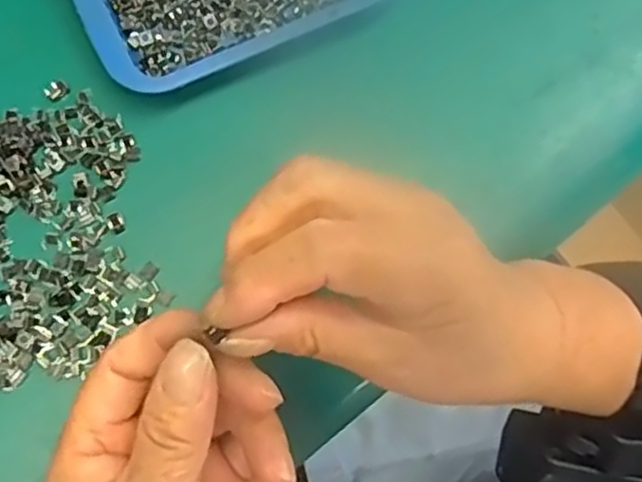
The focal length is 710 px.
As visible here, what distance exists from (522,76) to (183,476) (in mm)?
264

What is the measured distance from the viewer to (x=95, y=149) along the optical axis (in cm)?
31.8

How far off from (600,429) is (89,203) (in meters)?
0.23

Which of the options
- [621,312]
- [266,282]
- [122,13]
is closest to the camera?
[266,282]

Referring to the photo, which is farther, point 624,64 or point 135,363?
point 624,64

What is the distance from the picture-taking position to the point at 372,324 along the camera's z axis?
8.90 inches

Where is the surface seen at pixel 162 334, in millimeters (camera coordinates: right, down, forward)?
(-51, 29, 225)

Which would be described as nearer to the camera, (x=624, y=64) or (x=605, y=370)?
(x=605, y=370)

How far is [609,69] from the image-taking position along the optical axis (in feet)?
1.22

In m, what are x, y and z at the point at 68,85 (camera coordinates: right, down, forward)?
(-0.122, -0.075, 0.328)

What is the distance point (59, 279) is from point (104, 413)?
3.80 inches

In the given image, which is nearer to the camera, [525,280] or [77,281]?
[525,280]

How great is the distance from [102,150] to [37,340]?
90 millimetres

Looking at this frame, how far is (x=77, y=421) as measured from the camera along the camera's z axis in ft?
0.74

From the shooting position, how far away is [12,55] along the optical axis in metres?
0.33

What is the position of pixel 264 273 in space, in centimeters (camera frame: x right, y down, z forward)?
(-1.7, 0.9, 20.3)

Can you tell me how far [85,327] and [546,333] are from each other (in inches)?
7.16

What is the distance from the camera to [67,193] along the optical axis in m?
0.31

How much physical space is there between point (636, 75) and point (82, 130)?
274 mm

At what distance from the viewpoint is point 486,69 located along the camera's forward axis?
0.38 meters

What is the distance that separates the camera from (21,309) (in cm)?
29.7

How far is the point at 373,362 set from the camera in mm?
230

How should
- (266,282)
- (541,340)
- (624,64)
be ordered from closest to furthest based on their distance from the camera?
1. (266,282)
2. (541,340)
3. (624,64)
